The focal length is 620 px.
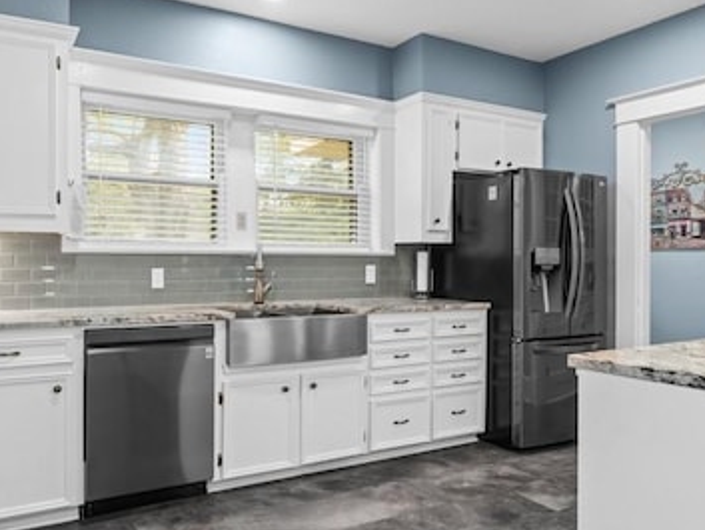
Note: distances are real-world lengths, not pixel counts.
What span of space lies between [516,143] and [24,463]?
13.1 feet

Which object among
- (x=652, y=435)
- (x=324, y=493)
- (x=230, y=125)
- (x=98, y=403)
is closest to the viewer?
(x=652, y=435)

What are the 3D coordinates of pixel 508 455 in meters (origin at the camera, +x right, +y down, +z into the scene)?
(0.97, 1.20, 4.08)

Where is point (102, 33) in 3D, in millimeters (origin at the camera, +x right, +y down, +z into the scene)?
(-1460, -1352, 3465)

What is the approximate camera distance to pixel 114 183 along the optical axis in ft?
11.5

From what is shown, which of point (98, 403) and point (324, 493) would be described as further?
point (324, 493)

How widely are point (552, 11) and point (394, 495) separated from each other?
3.19 meters

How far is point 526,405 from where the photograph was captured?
13.7 ft

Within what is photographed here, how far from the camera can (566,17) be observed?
4.32 metres

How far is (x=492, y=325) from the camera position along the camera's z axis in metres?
4.34

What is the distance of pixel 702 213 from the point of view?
5.93m

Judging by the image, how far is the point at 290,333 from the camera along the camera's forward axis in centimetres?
337

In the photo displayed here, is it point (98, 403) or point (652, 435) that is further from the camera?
point (98, 403)

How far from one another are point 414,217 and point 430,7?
4.53 feet

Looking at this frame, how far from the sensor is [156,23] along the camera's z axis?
12.0 ft

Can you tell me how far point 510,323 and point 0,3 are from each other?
3.48 metres

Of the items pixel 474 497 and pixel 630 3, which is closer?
pixel 474 497

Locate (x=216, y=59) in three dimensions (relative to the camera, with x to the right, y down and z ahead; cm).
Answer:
(-88, -131, 387)

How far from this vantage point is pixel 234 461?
322 centimetres

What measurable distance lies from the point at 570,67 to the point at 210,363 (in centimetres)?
372

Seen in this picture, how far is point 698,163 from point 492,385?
3.21 meters

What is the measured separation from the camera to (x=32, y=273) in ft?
10.4

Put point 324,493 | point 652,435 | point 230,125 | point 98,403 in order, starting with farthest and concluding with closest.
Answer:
point 230,125 > point 324,493 > point 98,403 > point 652,435
